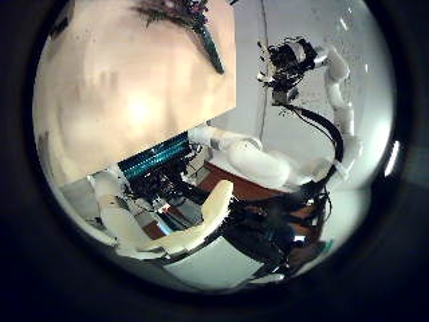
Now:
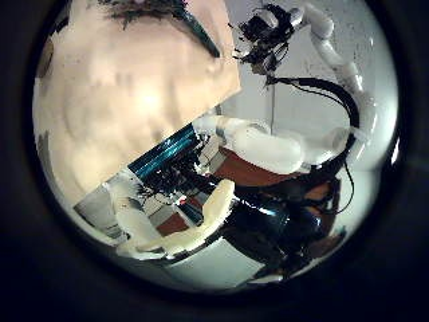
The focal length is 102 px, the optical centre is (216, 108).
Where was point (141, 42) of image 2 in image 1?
[158, 44]
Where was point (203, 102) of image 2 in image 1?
[200, 113]
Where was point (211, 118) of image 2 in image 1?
[206, 129]
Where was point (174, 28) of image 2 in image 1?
[189, 40]
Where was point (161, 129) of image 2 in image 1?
[157, 133]
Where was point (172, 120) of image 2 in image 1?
[169, 125]
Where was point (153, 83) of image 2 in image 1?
[160, 86]
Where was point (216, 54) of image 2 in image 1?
[220, 71]
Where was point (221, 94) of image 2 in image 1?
[217, 109]
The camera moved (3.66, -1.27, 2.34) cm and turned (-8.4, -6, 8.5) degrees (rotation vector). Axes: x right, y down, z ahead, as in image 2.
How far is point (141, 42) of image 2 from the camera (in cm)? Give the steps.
Same point in image 1: (158, 44)
Lens distortion: too large to triangulate
Estimated depth ≈ 22.0 cm
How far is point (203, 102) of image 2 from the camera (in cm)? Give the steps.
Same point in image 1: (200, 113)
Lens distortion: small
Corrected for the turn = (200, 113) rotated by (8.4, 6, -8.5) degrees = (211, 100)
Parallax in x = 211 - 203 = 8 px, too small to triangulate
Estimated depth ≈ 44.8 cm
